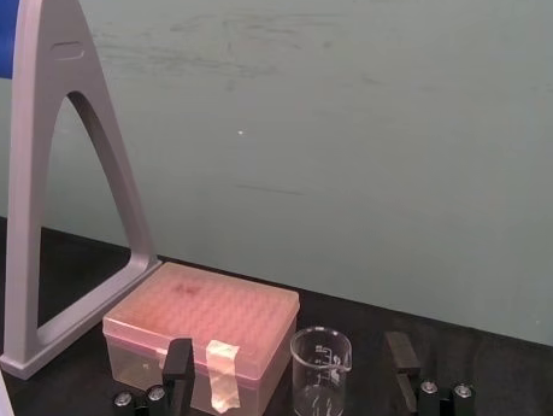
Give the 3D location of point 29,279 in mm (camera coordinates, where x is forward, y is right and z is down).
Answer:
(320, -169, 49)

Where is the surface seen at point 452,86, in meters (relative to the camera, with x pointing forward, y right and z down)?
(0.587, 0.218, -0.151)

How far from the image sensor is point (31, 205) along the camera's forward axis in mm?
312

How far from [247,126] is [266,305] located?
41.4 cm

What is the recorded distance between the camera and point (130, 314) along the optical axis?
0.325m

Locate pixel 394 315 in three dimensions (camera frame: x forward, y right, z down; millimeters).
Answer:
(414, 101, 91)

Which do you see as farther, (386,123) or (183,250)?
(183,250)

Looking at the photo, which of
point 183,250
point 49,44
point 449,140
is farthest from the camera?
point 183,250

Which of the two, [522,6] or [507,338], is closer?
[507,338]

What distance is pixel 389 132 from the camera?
2.090ft

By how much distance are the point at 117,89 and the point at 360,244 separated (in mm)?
462

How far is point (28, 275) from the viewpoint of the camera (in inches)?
12.58

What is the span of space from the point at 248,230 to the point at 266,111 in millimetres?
204

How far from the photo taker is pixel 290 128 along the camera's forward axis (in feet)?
2.249

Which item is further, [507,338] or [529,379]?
[507,338]

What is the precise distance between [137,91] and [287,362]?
1.800 feet

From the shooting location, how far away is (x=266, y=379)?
0.997ft

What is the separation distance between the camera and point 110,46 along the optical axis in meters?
0.735

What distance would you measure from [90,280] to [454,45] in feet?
1.602

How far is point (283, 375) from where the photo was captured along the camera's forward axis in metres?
0.349

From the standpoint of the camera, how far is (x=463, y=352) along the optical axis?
14.63 inches

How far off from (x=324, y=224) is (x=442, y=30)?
31.6 centimetres

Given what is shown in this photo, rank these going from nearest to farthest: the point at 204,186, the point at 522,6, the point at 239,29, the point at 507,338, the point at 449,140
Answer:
the point at 507,338, the point at 522,6, the point at 449,140, the point at 239,29, the point at 204,186
